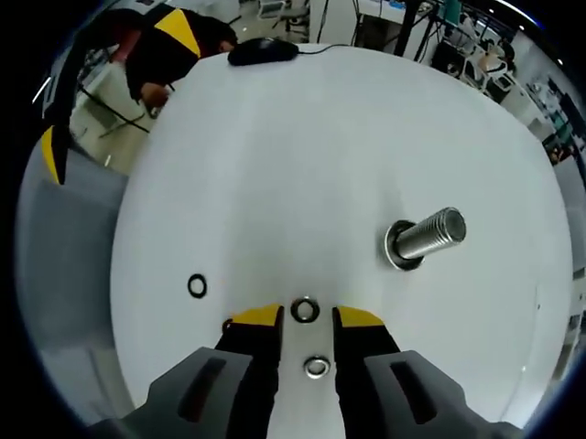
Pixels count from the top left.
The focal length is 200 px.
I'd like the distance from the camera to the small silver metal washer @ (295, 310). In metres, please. 0.121 m
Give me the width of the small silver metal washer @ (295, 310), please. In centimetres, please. 2.0 cm
